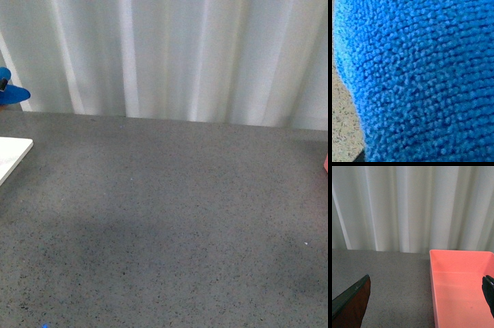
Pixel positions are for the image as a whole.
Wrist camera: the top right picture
**Please verify whether the lens is less than 1 inch from the point at (438, 152).**
no

**What depth does the camera see the point at (350, 84) at? A rough figure will do. Answer in a sentence.**
The range from the camera to the point at (350, 84) is 3 inches.

**What depth does the camera see the point at (467, 6) at? A rough figure will do. Answer in a sentence.**
In camera coordinates, the point at (467, 6) has a depth of 3 inches.

**If I'm looking through this camera, how far away is the point at (460, 39)? A rough figure will do. Answer in a sentence.**
Seen from the camera, the point at (460, 39) lies at a depth of 3 inches.

**dist the point at (490, 52) to the point at (438, 152)? A rough figure will do. Answer in a sentence.**
In the real scene, the point at (490, 52) and the point at (438, 152) are separated by 1 inch, point to point.

